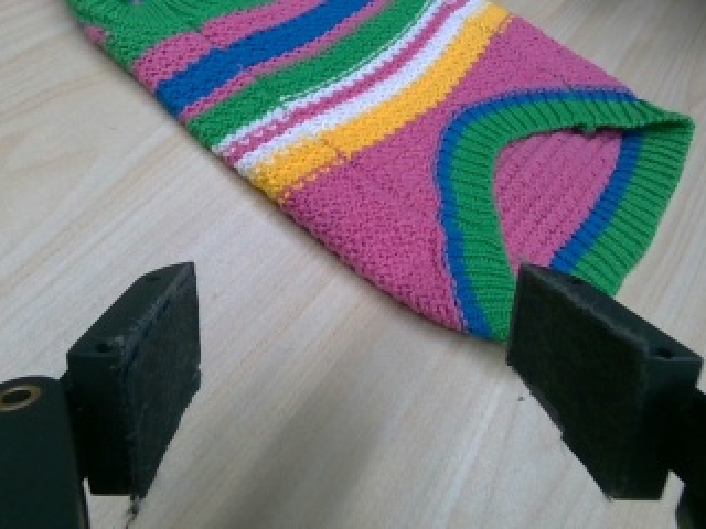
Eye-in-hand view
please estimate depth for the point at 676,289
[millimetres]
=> It's roughly 187 mm from the lens.
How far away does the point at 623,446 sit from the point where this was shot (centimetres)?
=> 7.3 cm.
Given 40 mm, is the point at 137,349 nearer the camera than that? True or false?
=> False.
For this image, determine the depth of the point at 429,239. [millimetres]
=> Looks like 158 mm.
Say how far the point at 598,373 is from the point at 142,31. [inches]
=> It's about 7.2 in.
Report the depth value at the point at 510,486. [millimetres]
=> Close to 137 mm.
